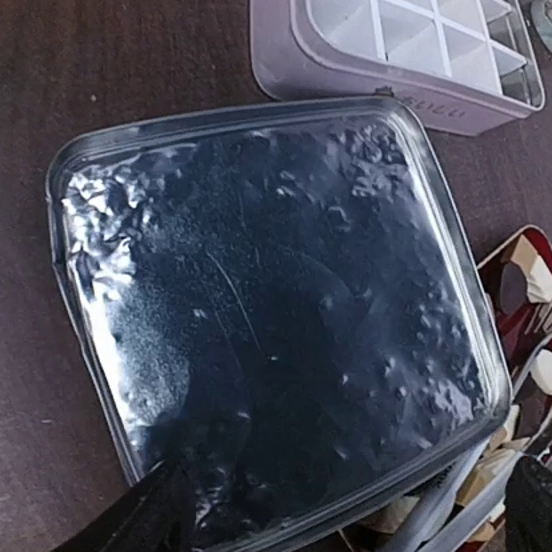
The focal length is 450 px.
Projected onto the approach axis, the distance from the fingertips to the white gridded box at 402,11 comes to 19 cm.
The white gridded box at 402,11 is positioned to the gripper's right.
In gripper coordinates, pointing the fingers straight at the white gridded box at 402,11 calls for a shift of 3 cm to the right and 11 cm up.
